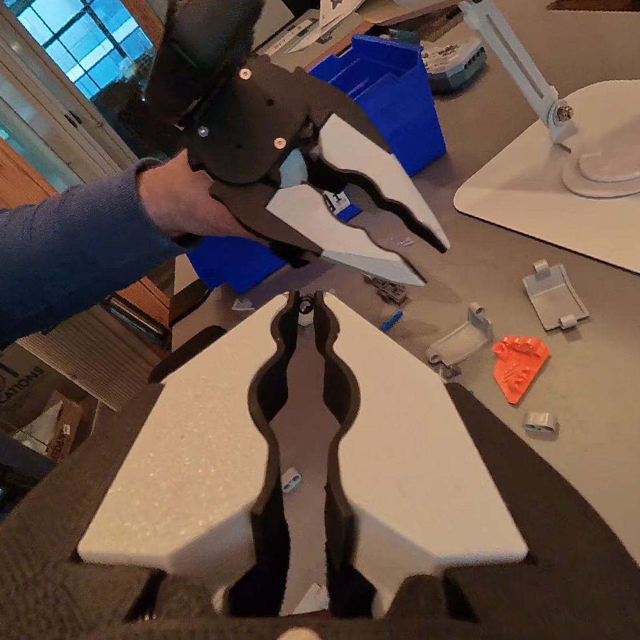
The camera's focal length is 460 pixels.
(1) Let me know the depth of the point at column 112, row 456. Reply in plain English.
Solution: About 76 mm from the camera.
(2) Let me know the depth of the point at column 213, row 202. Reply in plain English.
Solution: About 295 mm from the camera.
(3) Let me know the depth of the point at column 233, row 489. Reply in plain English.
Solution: About 71 mm from the camera.
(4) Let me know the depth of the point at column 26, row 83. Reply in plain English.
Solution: About 4354 mm from the camera.
